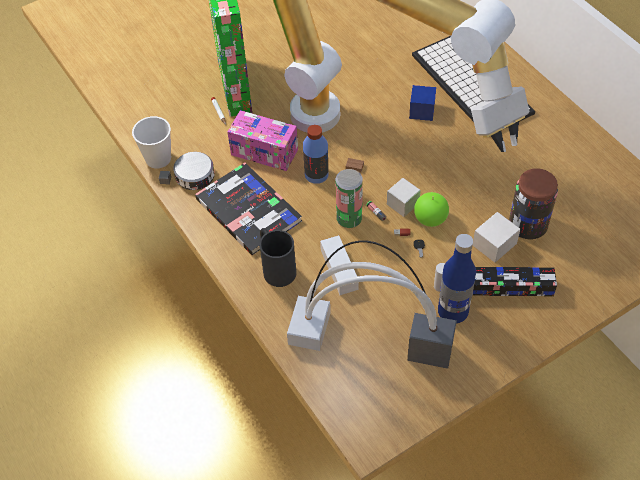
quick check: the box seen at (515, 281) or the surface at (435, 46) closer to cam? box seen at (515, 281)
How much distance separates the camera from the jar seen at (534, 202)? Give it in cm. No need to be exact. 186
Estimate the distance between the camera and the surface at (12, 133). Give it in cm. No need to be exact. 301
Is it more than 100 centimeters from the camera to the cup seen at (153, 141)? yes
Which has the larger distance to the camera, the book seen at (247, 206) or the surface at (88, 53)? surface at (88, 53)
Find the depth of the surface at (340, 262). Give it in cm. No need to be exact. 189
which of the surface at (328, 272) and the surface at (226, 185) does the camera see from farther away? surface at (226, 185)
